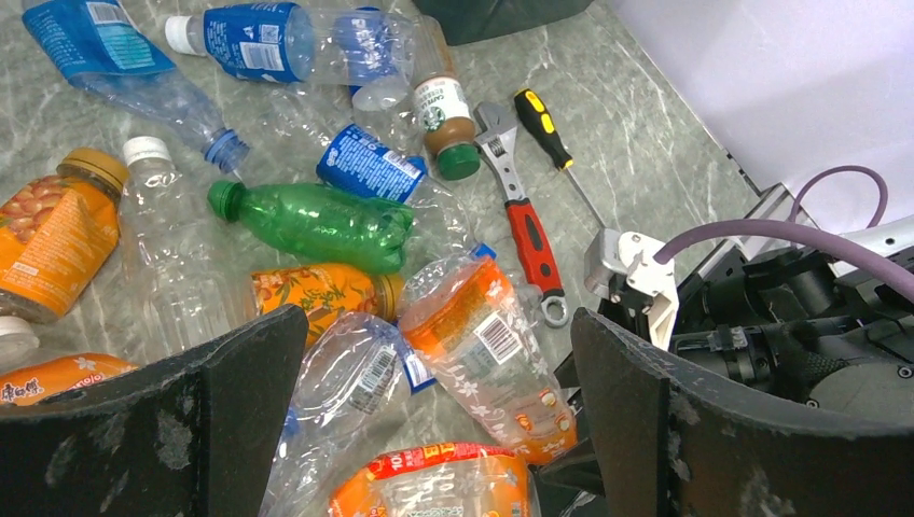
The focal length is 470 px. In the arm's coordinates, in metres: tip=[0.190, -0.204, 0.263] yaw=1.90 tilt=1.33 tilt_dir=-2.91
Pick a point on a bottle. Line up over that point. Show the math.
Bottle: at (442, 110)
Going straight down, the gripper lands at: (343, 391)
Offset right in the picture ≈ 0.066 m
Offset up in the picture ≈ 0.268 m
Picture right, in the arm's axes = (cos(yaw), sin(yaw)) = (cos(1.90), sin(1.90)) = (-0.323, 0.946)
Picture up, in the arm's axes = (-sin(yaw), cos(yaw)) = (-0.946, -0.323)
Move = offset right · picture right + offset up · picture up = 0.066 · (-0.323, 0.946) + 0.268 · (-0.946, -0.323) = (-0.275, -0.024) m
New position = tip + move = (0.190, -0.204) + (-0.275, -0.024) = (-0.085, -0.228) m
Length of the move = √((-0.275)² + (-0.024)²) = 0.276 m
Already lined up (within 0.02 m)? 0.276 ≥ 0.02, so no
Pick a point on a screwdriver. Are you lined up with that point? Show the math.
Screwdriver: at (535, 115)
Going straight down, the gripper lands at: (343, 391)
Offset right in the picture ≈ 0.183 m
Offset up in the picture ≈ 0.318 m
Picture right, in the arm's axes = (cos(yaw), sin(yaw)) = (cos(1.90), sin(1.90)) = (-0.323, 0.946)
Picture up, in the arm's axes = (-sin(yaw), cos(yaw)) = (-0.946, -0.323)
Move = offset right · picture right + offset up · picture up = 0.183 · (-0.323, 0.946) + 0.318 · (-0.946, -0.323) = (-0.360, 0.070) m
New position = tip + move = (0.190, -0.204) + (-0.360, 0.070) = (-0.170, -0.134) m
Length of the move = √((-0.360)² + 0.070²) = 0.367 m
Lined up (within 0.02 m)? 0.367 ≥ 0.02, so no
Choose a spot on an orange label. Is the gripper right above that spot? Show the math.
Orange label: at (58, 215)
Going straight down, the gripper lands at: (343, 391)
Offset right in the picture ≈ -0.185 m
Offset up in the picture ≈ 0.095 m
Picture right, in the arm's axes = (cos(yaw), sin(yaw)) = (cos(1.90), sin(1.90)) = (-0.323, 0.946)
Picture up, in the arm's axes = (-sin(yaw), cos(yaw)) = (-0.946, -0.323)
Move = offset right · picture right + offset up · picture up = -0.185 · (-0.323, 0.946) + 0.095 · (-0.946, -0.323) = (-0.030, -0.206) m
New position = tip + move = (0.190, -0.204) + (-0.030, -0.206) = (0.160, -0.410) m
Length of the move = √((-0.030)² + (-0.206)²) = 0.208 m
Lined up (within 0.02 m)? 0.208 ≥ 0.02, so no
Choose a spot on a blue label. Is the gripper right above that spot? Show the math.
Blue label: at (86, 37)
Going straight down, the gripper lands at: (343, 391)
Offset right in the picture ≈ -0.218 m
Offset up in the picture ≈ 0.250 m
Picture right, in the arm's axes = (cos(yaw), sin(yaw)) = (cos(1.90), sin(1.90)) = (-0.323, 0.946)
Picture up, in the arm's axes = (-sin(yaw), cos(yaw)) = (-0.946, -0.323)
Move = offset right · picture right + offset up · picture up = -0.218 · (-0.323, 0.946) + 0.250 · (-0.946, -0.323) = (-0.166, -0.287) m
New position = tip + move = (0.190, -0.204) + (-0.166, -0.287) = (0.024, -0.491) m
Length of the move = √((-0.166)² + (-0.287)²) = 0.332 m
Lined up (within 0.02 m)? 0.332 ≥ 0.02, so no
